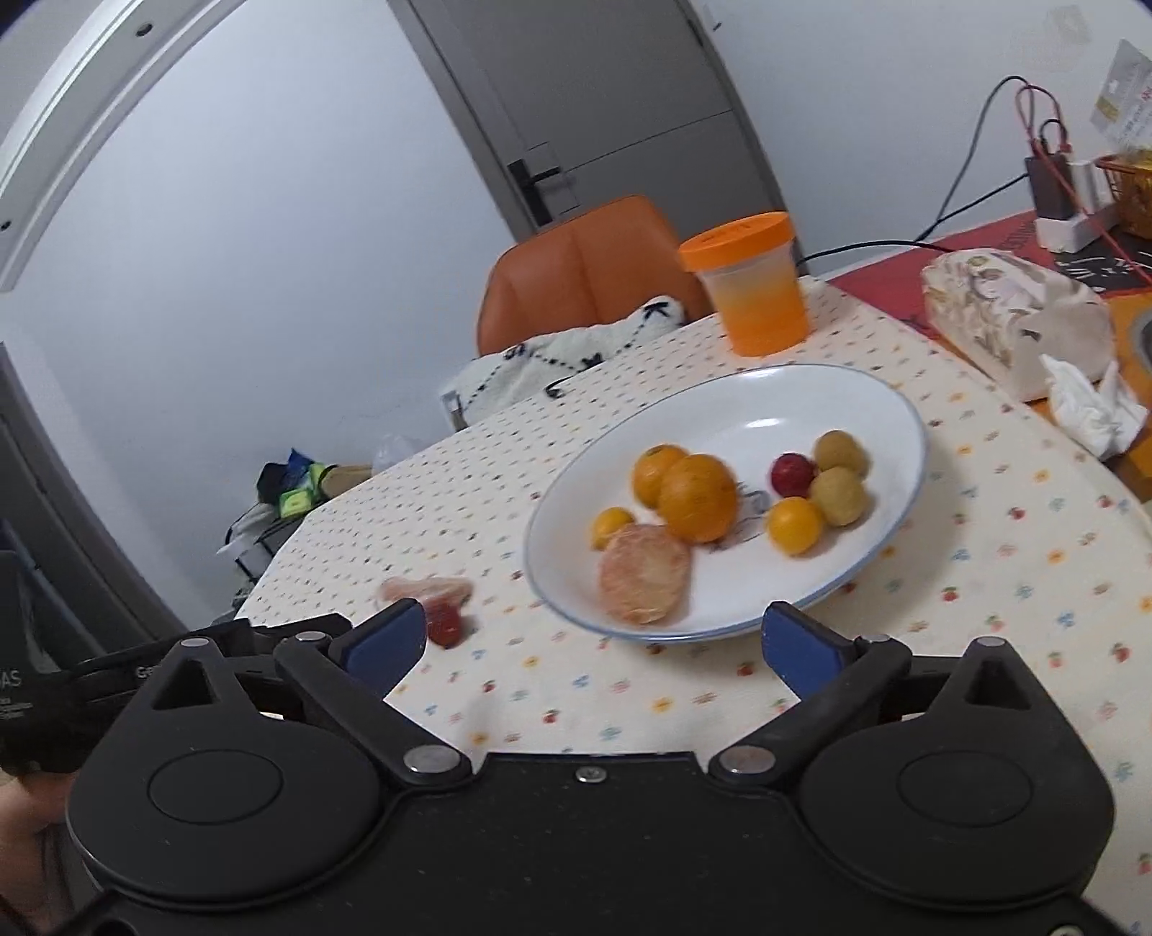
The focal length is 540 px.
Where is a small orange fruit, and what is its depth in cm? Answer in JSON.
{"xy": [698, 505], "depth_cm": 24.8}
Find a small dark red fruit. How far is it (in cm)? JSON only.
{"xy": [793, 472], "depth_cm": 25.1}
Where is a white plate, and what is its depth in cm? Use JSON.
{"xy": [749, 417], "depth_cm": 32.1}
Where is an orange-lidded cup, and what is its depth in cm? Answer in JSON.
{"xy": [741, 261], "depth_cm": 39.1}
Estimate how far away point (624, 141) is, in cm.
149.0
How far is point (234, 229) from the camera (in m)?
1.502
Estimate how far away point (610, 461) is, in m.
0.335
